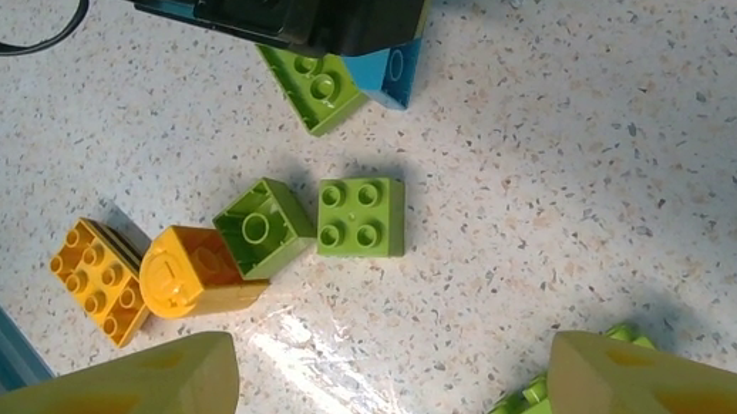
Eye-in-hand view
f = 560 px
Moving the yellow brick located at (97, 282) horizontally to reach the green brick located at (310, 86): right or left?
right
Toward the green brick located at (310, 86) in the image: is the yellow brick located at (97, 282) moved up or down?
up
